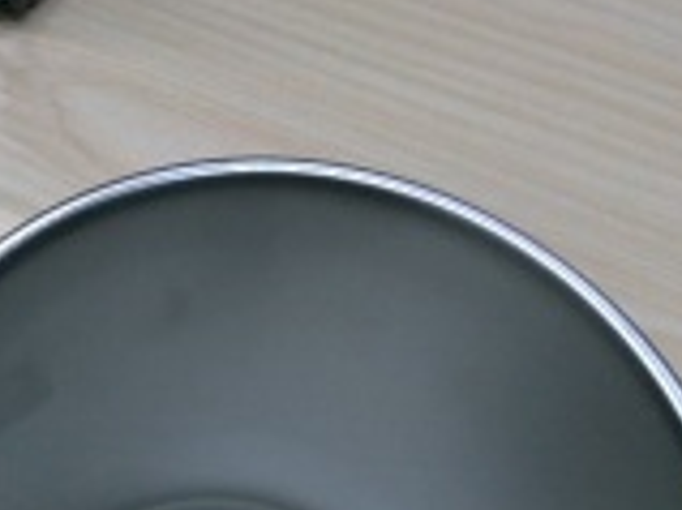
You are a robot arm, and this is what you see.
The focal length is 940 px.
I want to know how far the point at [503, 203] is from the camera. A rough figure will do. 10 inches
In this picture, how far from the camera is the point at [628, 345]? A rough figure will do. 4 inches
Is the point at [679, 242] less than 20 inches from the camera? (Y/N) Y
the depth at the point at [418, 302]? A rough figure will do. 4 inches
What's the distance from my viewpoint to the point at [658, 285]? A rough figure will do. 10 inches
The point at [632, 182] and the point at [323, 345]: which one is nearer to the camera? the point at [323, 345]
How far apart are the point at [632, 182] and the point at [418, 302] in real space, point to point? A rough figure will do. 7 inches
